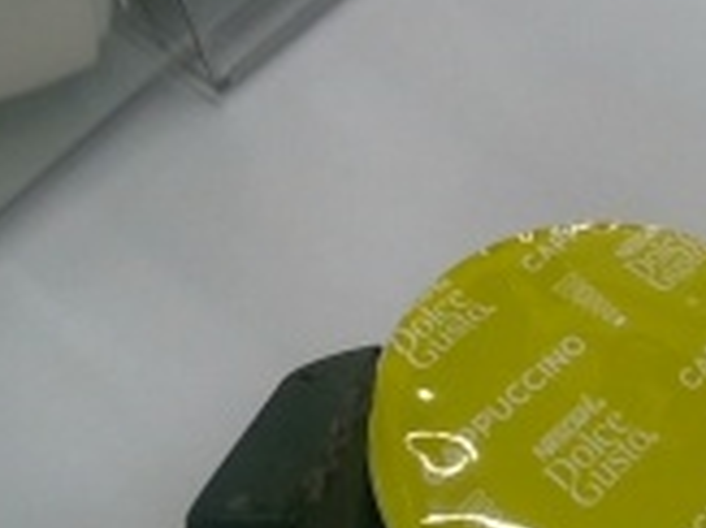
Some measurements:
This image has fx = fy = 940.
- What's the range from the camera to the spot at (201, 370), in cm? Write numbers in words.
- Seventeen centimetres.
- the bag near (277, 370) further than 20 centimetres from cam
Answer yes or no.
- Not visible.
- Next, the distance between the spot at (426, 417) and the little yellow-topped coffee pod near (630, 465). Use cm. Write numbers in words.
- Two centimetres.
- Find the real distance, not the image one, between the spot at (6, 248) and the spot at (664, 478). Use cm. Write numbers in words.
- Fourteen centimetres.
